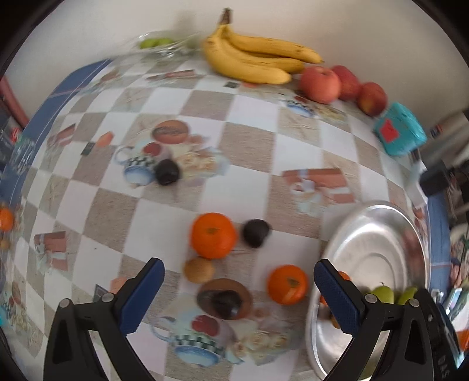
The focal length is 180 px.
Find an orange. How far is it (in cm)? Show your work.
Position in the image: (214, 236)
Edge pixels: (190, 235), (237, 235)
Size in the image = 237 - 190 = 47 px
Real size: about 3.7 cm
Depth = focal length * real size / size in the image = 180 * 3.7 / 47 = 14.2 cm
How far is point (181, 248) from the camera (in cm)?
16.1
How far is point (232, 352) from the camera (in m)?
0.131
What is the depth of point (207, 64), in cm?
26.7
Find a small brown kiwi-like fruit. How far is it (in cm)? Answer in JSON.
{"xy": [199, 270], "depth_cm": 13.8}
